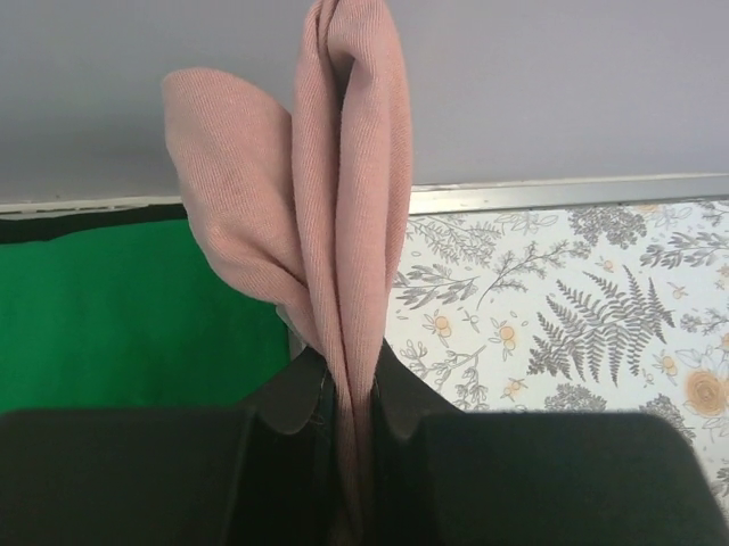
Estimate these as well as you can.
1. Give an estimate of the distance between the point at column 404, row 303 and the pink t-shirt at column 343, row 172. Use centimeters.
In the real scene, the point at column 404, row 303 and the pink t-shirt at column 343, row 172 are separated by 26.2 cm, point to point.
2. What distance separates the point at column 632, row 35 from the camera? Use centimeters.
From the lens, the point at column 632, row 35 is about 23.0 cm away.
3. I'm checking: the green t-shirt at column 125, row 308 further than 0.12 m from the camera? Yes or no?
Yes.
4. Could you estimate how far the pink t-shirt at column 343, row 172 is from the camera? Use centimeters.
The camera sees the pink t-shirt at column 343, row 172 at a depth of 11.2 cm.
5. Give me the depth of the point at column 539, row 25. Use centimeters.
The point at column 539, row 25 has a depth from the camera of 21.7 cm.
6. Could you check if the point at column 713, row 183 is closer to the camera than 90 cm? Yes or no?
Yes.
